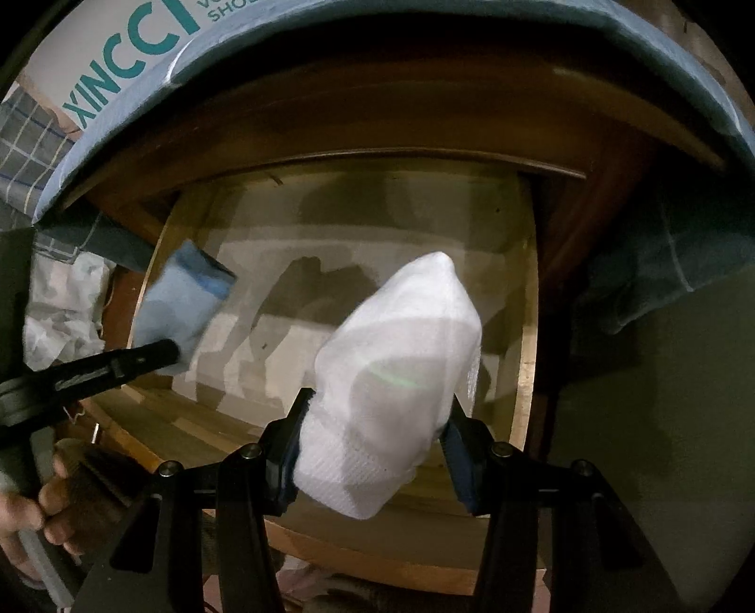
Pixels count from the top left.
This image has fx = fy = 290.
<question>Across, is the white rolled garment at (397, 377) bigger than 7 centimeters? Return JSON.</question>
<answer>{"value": false}</answer>
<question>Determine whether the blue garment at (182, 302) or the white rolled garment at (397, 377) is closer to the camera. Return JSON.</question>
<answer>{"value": "white rolled garment"}</answer>
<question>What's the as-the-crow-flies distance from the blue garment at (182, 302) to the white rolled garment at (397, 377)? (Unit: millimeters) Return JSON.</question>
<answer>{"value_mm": 166}</answer>
